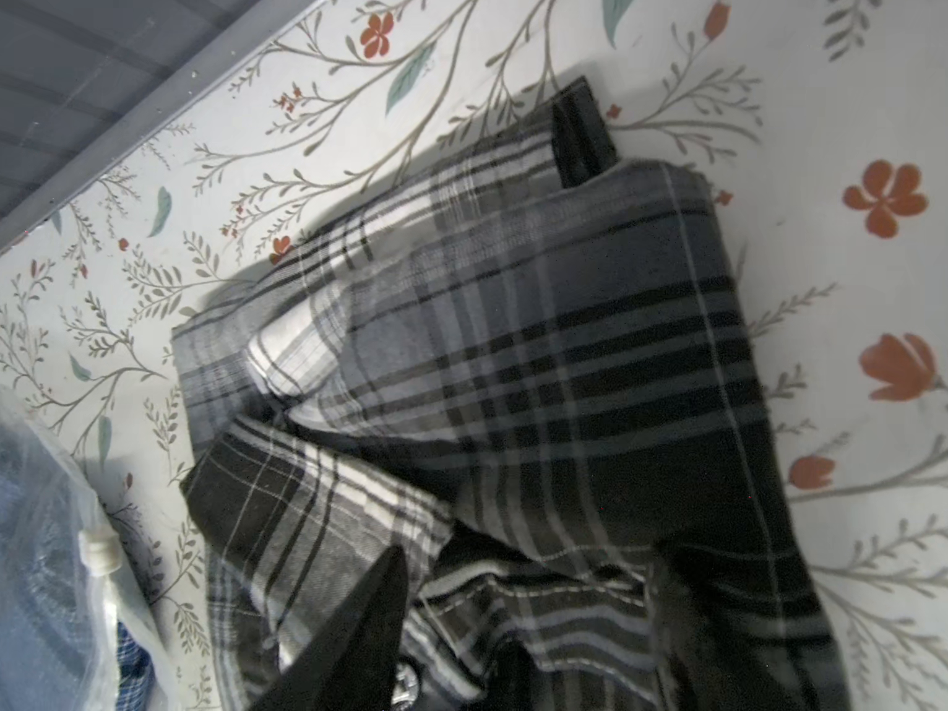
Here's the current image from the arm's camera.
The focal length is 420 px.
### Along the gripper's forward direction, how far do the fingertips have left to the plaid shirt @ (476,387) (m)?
~0.030 m.

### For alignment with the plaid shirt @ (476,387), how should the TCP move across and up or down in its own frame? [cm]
1.6 cm left, then 2.7 cm up.

